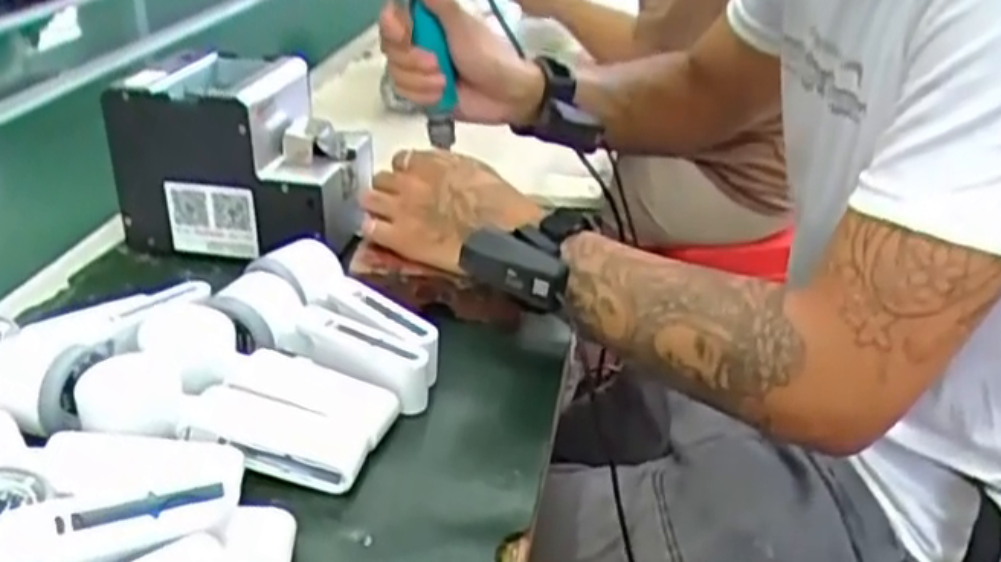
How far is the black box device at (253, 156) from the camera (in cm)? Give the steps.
Opposite edges: (110, 155), (373, 155)
True size: about 22.5 cm
Size in the image = 373 - 110 = 263 px
Focal length: about 950 px
Depth = focal length * true size / size in the image = 950 * 22.5 / 263 = 81.3 cm
